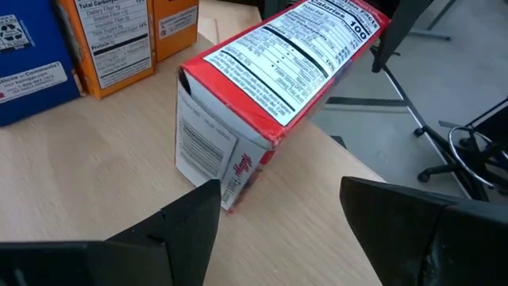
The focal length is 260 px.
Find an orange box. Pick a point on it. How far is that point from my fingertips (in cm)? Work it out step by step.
Where the fingertips would meet: pixel (279, 190), depth ≈ 11.0 cm
Orange box: pixel (108, 25), depth ≈ 13.5 cm
Ahead = object depth - fingertip depth = 13.5 - 11.0 = 2.5 cm
Right of the fingertips ≈ -8.9 cm
Down from the fingertips ≈ -8.3 cm
Total distance = √(ahead² + right² + down²) = √(2.5² + (-8.9)² + (-8.3)²) = 12.4 cm
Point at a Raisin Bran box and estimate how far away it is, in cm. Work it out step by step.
Position in the image: (255, 83)
Edges: (221, 43), (306, 114)
Span in pixels = √((306 - 221)² + (114 - 43)²) = 111 px
True span ≈ 4.2 cm
Depth = focal length · true span / span in pixels = 260 · 4.2 / 111 = 9.8 cm
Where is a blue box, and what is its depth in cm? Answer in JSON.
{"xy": [40, 84], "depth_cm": 13.3}
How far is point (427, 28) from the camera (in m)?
2.60
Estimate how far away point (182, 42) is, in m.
0.20
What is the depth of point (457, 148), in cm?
155.3
